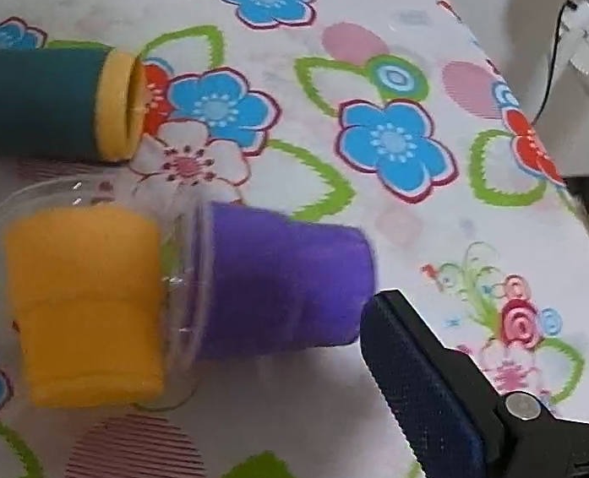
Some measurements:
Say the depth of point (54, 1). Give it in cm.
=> 35.8 cm
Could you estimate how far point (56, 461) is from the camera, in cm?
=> 19.1 cm
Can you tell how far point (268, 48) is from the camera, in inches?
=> 14.0 in
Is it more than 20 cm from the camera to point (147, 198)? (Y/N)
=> Y
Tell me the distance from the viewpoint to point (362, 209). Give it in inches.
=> 11.5 in
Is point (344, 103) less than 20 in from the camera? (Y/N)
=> Y
